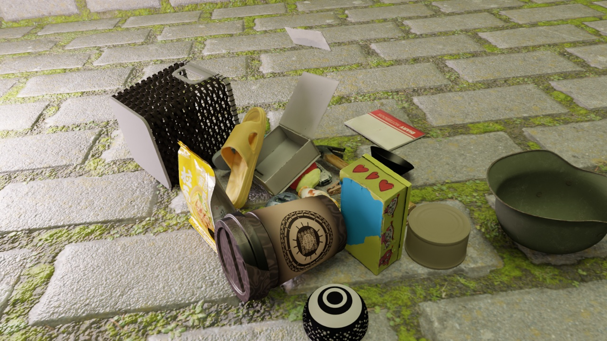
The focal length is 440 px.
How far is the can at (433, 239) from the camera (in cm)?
91.2
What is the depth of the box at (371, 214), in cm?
85.9
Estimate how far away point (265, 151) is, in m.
1.198
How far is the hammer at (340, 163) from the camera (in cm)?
111.6
